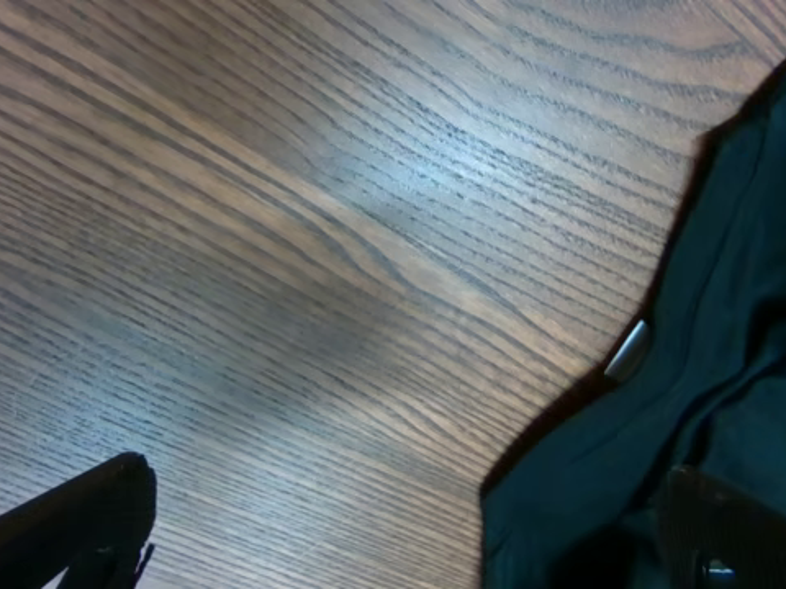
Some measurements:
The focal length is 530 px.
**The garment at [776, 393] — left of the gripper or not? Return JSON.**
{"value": false}

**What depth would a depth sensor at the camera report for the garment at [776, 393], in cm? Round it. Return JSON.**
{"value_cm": 23}

